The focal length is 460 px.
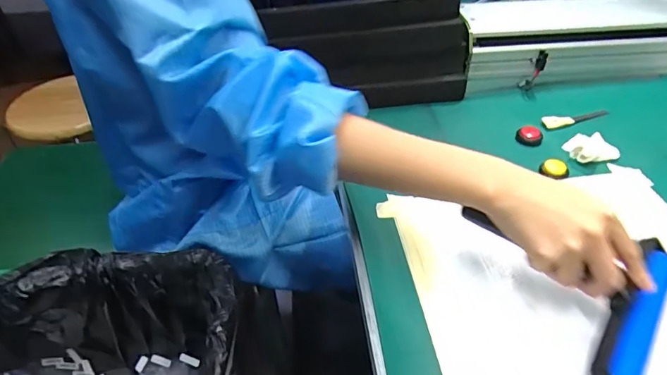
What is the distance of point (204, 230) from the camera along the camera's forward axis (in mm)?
625

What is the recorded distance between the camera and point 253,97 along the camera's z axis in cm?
39.4

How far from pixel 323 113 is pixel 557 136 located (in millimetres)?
364

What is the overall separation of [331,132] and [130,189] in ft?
1.483

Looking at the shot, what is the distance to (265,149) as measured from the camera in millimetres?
386

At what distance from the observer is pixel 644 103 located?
643mm

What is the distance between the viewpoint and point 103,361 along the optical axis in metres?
0.727

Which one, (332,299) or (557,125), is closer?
(557,125)

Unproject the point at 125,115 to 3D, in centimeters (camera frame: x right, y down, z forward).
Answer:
(-25.8, -9.0, 57.6)

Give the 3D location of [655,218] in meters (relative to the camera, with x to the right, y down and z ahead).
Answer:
(0.318, 0.031, 0.460)

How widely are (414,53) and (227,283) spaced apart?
0.387 metres

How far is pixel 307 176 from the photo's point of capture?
397 millimetres

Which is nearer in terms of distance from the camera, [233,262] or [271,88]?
[271,88]

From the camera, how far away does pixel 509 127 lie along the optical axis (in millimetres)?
679

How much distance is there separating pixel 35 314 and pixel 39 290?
3.7cm

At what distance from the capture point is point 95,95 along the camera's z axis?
0.578 m

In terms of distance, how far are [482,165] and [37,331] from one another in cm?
58.9

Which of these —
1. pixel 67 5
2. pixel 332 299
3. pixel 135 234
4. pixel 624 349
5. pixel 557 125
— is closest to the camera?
pixel 624 349

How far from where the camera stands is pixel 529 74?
0.657 m

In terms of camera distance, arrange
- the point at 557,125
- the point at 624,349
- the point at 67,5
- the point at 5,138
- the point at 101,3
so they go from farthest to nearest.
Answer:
the point at 5,138, the point at 557,125, the point at 67,5, the point at 101,3, the point at 624,349

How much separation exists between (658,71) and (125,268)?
2.629 feet

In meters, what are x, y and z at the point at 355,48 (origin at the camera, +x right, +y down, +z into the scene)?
(0.029, -0.181, 0.604)
